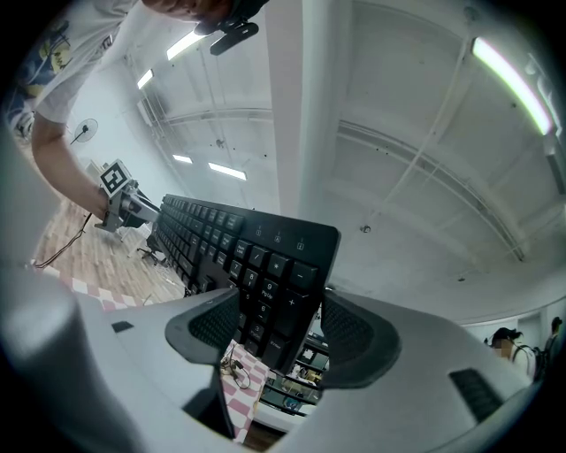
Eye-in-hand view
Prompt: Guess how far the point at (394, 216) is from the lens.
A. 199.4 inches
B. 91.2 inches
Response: B

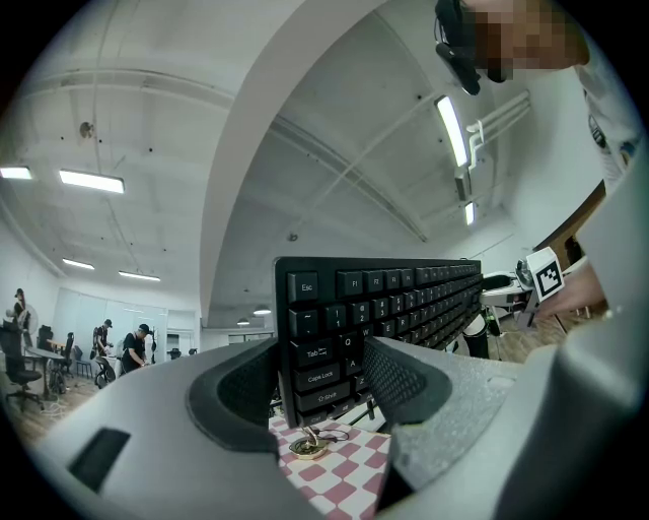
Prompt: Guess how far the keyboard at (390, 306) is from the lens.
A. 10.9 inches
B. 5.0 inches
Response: B

